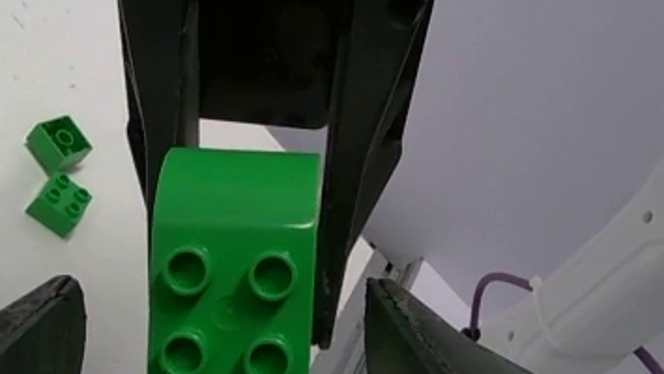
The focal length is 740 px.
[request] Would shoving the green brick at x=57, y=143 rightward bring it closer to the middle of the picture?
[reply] yes
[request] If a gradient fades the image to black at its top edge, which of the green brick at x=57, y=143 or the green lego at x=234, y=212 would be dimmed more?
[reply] the green brick
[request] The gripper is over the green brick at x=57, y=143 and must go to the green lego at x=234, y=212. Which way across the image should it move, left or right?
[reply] right
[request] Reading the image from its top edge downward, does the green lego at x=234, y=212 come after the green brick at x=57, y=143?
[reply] yes
